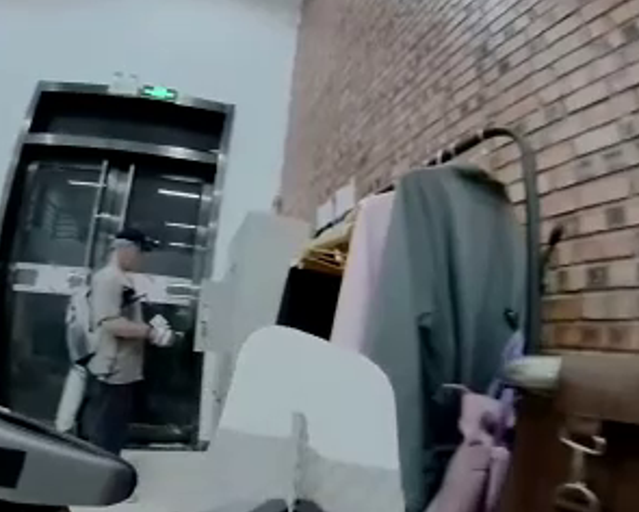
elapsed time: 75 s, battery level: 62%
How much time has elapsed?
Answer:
75 s
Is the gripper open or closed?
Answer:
It's hard to tell from this view
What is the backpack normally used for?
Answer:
Carrying belongings
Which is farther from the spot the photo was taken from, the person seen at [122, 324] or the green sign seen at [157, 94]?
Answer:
The green sign
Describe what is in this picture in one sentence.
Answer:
A person in a cap with a backpack stands by dark glass doors, with a rack of hanging clothes beside a brick wall on the right.
